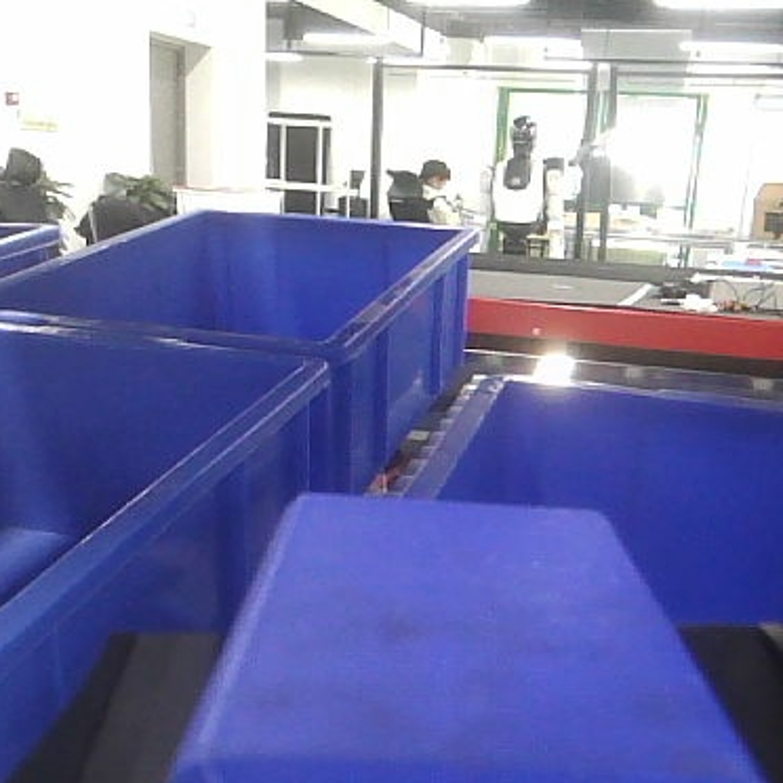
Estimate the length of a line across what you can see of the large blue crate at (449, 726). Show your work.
Actual size ≈ 3.9 cm
Edge pixels: (192, 726), (729, 726)
Apparent size = 729 - 192 = 537 px
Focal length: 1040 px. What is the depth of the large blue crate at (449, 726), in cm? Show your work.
Distance from the camera = focal length × actual size / apparent size = 1040 × 3.9 / 537 = 7.6 cm
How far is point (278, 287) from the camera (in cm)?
121.7
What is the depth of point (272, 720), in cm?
7.5
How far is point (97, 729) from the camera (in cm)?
9.2
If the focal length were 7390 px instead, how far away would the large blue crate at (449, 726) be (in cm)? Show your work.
Distance from the camera = focal length × actual size / apparent size = 7390 × 3.9 / 537 = 53.7 cm
